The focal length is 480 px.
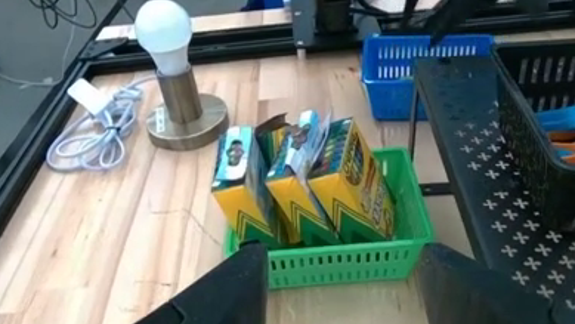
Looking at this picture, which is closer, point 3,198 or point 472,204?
point 472,204

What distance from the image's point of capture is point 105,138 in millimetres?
555

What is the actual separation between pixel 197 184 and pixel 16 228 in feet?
0.597

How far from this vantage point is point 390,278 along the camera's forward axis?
1.228 feet

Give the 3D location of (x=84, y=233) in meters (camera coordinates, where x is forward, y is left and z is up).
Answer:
(0.465, 0.195, -0.069)

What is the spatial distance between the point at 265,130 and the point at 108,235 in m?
0.190

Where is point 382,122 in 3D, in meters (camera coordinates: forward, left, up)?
(0.551, -0.109, 0.045)

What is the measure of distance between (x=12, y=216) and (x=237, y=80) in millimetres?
320

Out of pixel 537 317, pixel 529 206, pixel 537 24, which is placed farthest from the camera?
pixel 537 24

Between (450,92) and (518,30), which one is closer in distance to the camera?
(450,92)

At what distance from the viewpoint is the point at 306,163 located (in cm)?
34.8

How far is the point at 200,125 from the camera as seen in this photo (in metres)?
0.557

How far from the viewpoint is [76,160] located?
546 millimetres

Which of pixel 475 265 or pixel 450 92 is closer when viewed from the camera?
pixel 475 265

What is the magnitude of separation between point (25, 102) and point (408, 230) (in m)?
2.535

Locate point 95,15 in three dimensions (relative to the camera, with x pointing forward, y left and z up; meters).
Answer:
(3.115, 1.217, 0.926)

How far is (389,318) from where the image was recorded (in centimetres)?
35.2

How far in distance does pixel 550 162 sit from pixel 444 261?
148 millimetres

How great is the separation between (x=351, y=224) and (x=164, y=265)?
172 mm

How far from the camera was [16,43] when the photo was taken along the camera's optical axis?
119.96 inches

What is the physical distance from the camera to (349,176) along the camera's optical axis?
13.83 inches

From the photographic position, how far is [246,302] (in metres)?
0.083

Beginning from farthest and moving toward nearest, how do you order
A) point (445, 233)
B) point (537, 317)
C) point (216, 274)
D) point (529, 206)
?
1. point (445, 233)
2. point (529, 206)
3. point (216, 274)
4. point (537, 317)
